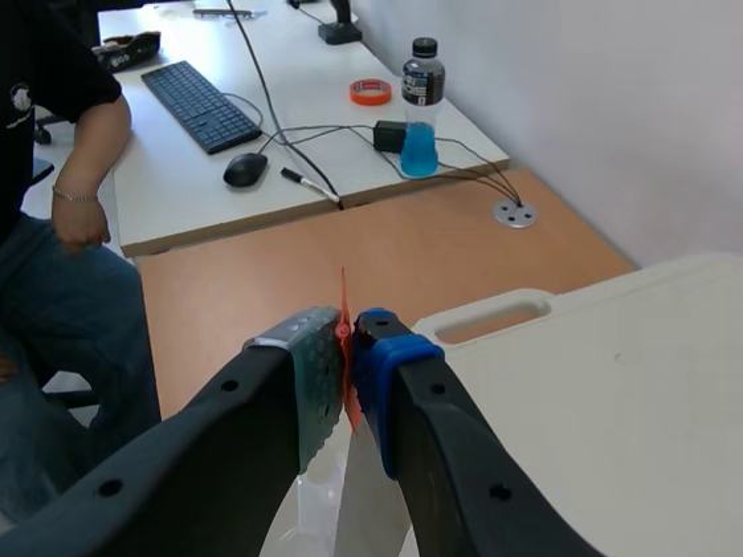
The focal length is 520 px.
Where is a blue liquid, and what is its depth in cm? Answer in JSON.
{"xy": [420, 158], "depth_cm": 90.4}
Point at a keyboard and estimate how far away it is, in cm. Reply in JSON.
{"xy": [216, 125], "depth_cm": 99.5}
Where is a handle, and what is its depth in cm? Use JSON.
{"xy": [534, 301], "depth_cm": 43.4}
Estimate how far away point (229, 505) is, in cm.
8.2
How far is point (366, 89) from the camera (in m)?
1.108
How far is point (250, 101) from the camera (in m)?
1.082
